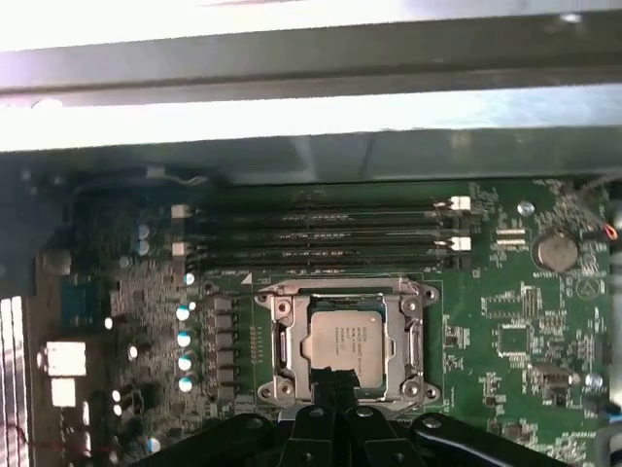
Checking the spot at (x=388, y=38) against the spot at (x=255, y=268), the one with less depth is the spot at (x=388, y=38).
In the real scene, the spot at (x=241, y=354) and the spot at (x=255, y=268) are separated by 52 mm, point to point.
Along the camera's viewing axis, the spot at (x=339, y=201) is 218 mm out.
